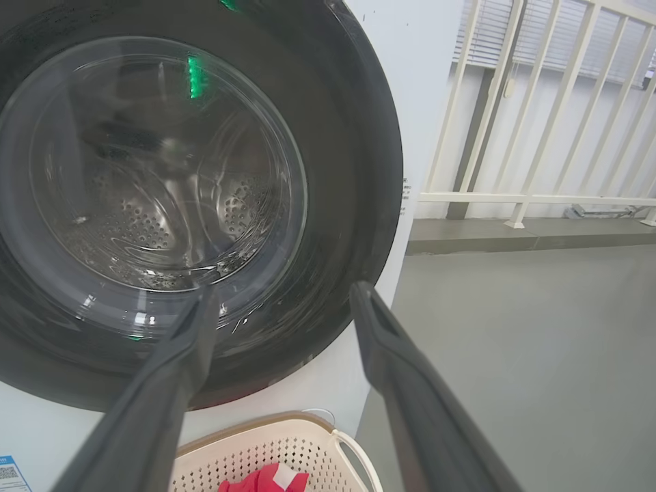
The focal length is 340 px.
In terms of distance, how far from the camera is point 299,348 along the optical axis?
1.306ft

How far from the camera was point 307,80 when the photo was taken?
29.9cm

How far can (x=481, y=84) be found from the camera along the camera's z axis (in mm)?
1366

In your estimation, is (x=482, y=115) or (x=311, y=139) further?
(x=482, y=115)

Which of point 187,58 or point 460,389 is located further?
point 460,389

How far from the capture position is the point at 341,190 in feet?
1.169

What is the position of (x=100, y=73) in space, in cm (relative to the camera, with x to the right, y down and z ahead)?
(-19.7, -15.1, 27.0)

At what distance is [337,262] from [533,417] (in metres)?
0.742

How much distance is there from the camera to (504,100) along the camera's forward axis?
4.522 feet

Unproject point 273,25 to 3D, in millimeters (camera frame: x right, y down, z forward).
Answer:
(-44, -179, 274)

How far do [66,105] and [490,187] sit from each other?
159.4 cm

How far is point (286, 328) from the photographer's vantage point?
0.400 m

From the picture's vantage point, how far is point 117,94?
281 millimetres

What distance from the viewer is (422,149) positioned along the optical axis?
359mm

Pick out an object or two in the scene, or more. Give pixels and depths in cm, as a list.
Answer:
- white railing (564,198): 161.1 cm

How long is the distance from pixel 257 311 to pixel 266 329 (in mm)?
25

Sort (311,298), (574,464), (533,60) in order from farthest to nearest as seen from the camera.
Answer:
(533,60), (574,464), (311,298)

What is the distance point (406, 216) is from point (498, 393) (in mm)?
702
